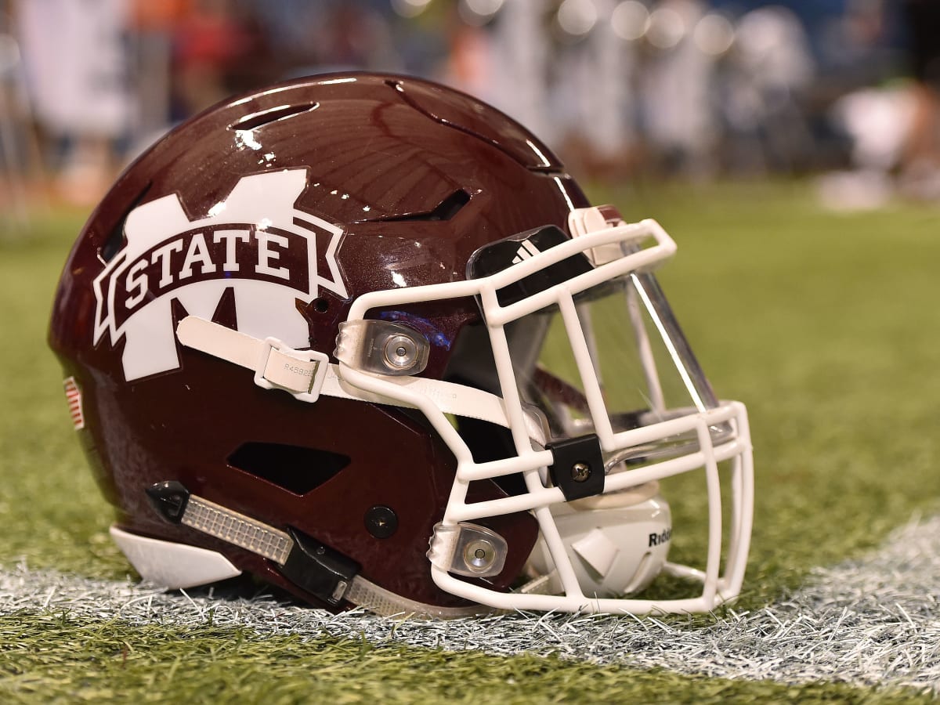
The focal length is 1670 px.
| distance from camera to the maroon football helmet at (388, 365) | 76.2 cm. |
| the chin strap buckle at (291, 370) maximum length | 3.2 cm. |
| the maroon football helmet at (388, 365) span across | 24.6 cm. |
